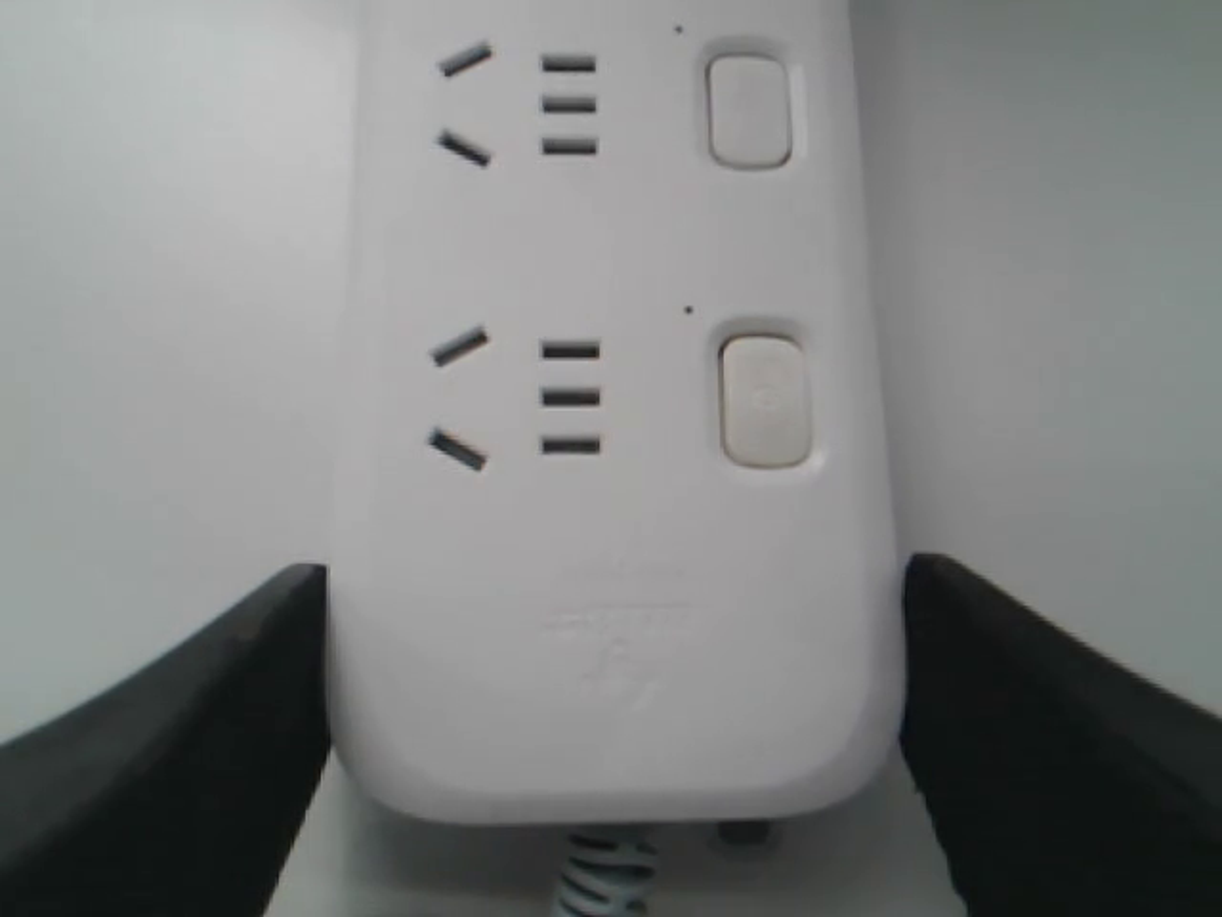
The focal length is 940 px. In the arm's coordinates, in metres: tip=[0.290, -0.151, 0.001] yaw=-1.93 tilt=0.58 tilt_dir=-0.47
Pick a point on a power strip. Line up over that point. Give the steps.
Power strip: pixel (611, 575)
Spot straight below the gripper: (620, 666)
Error right in the picture: about -0.002 m
Error up in the picture: about 0.011 m
Picture right, in the arm's axes = (cos(yaw), sin(yaw)) = (cos(-1.93), sin(-1.93)) = (-0.352, -0.936)
Picture up, in the arm's axes = (-sin(yaw), cos(yaw)) = (0.936, -0.352)
Move = error right * picture right + error up * picture up = -0.002 * (-0.352, -0.936) + 0.011 * (0.936, -0.352) = (0.011, -0.002) m
Target = tip + move = (0.290, -0.151) + (0.011, -0.002) = (0.301, -0.153) m
Length of the move = sqrt(0.011^2 + (-0.002)^2) = 0.011 m
Already lined up (within 0.02 m)? 0.011 < 0.02, so yes
